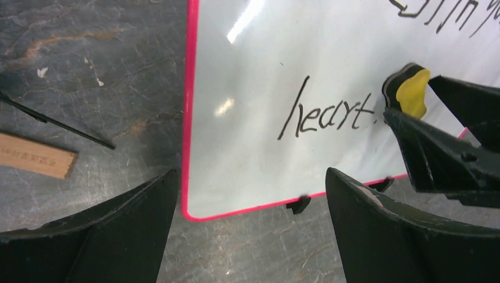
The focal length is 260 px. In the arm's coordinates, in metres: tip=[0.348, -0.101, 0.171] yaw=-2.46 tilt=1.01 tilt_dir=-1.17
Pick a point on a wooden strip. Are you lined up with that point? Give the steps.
Wooden strip: pixel (36, 154)
Spot straight below the gripper: (214, 169)
Offset right in the image ≈ -0.144 m
Offset up in the image ≈ 0.014 m
Image right, in the arm's axes = (cos(yaw), sin(yaw)) = (cos(-2.46), sin(-2.46)) = (-0.777, -0.630)
Image up, in the arm's axes = (-sin(yaw), cos(yaw)) = (0.630, -0.777)
Move = offset right × image right + offset up × image up = -0.144 × (-0.777, -0.630) + 0.014 × (0.630, -0.777) = (0.121, 0.080) m
New position = tip + move = (0.348, -0.101) + (0.121, 0.080) = (0.469, -0.021) m
Distance to move = √(0.121² + 0.080²) = 0.145 m
Lined up (within 0.02 m)? 0.145 ≥ 0.02, so no
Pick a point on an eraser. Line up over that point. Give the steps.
Eraser: pixel (413, 95)
Spot straight below the gripper: (214, 169)
Offset right in the image ≈ 0.176 m
Offset up in the image ≈ 0.068 m
Image right, in the arm's axes = (cos(yaw), sin(yaw)) = (cos(-2.46), sin(-2.46)) = (-0.777, -0.630)
Image up, in the arm's axes = (-sin(yaw), cos(yaw)) = (0.630, -0.777)
Move = offset right × image right + offset up × image up = 0.176 × (-0.777, -0.630) + 0.068 × (0.630, -0.777) = (-0.094, -0.164) m
New position = tip + move = (0.348, -0.101) + (-0.094, -0.164) = (0.254, -0.265) m
Distance to move = √((-0.094)² + (-0.164)²) = 0.189 m
Lined up already (within 0.02 m)? 0.189 ≥ 0.02, so no
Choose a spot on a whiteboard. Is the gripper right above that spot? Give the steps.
Whiteboard: pixel (247, 88)
Spot straight below the gripper: (214, 169)
Offset right in the image ≈ 0.013 m
Offset up in the image ≈ 0.060 m
Image right, in the arm's axes = (cos(yaw), sin(yaw)) = (cos(-2.46), sin(-2.46)) = (-0.777, -0.630)
Image up, in the arm's axes = (-sin(yaw), cos(yaw)) = (0.630, -0.777)
Move = offset right × image right + offset up × image up = 0.013 × (-0.777, -0.630) + 0.060 × (0.630, -0.777) = (0.028, -0.055) m
New position = tip + move = (0.348, -0.101) + (0.028, -0.055) = (0.376, -0.156) m
Distance to move = √(0.028² + (-0.055)²) = 0.062 m
Lined up (within 0.02 m)? 0.062 ≥ 0.02, so no
